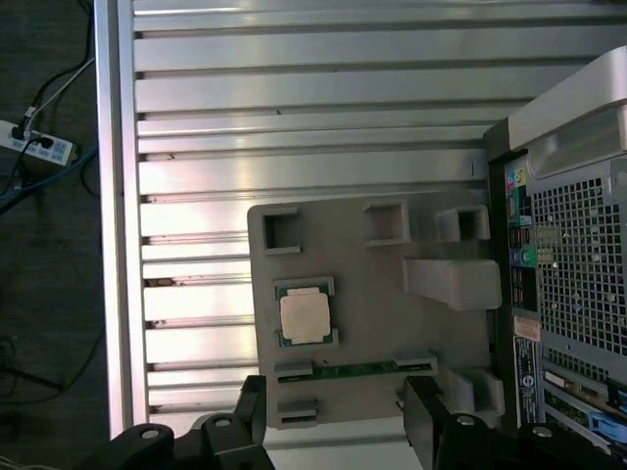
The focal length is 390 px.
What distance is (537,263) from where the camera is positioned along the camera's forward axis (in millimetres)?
316

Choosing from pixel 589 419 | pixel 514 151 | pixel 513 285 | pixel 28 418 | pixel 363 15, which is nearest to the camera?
pixel 589 419

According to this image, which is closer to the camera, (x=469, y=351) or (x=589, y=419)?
(x=589, y=419)

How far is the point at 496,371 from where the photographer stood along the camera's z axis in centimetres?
36.6

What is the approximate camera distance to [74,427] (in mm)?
1161

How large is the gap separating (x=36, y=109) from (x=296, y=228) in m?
1.210

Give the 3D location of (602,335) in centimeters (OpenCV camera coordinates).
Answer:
(19.0, 6.2, 25.1)

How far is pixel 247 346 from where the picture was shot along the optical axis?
1.196 ft

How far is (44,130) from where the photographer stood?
117.0cm

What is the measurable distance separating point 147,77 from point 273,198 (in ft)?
0.555

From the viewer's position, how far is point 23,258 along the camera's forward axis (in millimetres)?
1158

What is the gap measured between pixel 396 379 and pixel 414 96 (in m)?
0.270

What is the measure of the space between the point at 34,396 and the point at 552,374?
138.2cm

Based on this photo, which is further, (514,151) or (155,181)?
(155,181)

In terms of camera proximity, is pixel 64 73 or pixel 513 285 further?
pixel 64 73

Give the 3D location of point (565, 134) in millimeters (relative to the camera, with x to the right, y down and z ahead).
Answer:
(182, -76, 275)

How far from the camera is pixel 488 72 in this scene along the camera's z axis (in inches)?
14.77

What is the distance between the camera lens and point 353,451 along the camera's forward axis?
366mm

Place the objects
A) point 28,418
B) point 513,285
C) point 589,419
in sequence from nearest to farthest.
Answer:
point 589,419, point 513,285, point 28,418

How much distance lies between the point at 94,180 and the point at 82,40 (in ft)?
1.436

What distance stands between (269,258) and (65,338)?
43.33 inches

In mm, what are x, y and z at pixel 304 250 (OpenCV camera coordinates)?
(-7, 9, 362)

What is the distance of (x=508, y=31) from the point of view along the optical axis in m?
0.375
